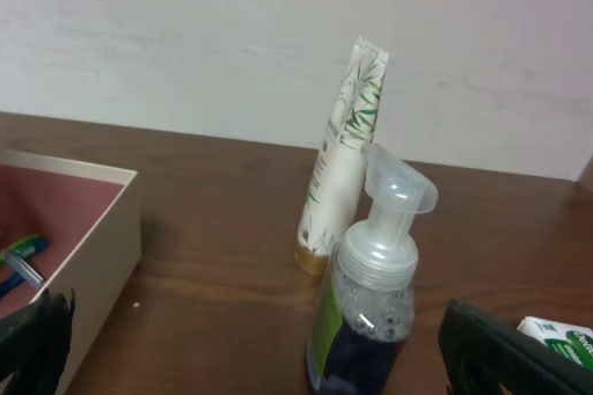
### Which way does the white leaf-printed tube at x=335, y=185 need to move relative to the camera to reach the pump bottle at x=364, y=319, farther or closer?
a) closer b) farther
a

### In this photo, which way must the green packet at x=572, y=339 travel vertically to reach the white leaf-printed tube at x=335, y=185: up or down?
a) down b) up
b

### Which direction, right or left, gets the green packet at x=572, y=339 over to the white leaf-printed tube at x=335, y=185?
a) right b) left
b

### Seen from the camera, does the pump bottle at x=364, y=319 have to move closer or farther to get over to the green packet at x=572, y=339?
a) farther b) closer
a

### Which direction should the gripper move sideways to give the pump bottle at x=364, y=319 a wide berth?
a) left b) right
a

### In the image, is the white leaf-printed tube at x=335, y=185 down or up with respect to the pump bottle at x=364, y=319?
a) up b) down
a

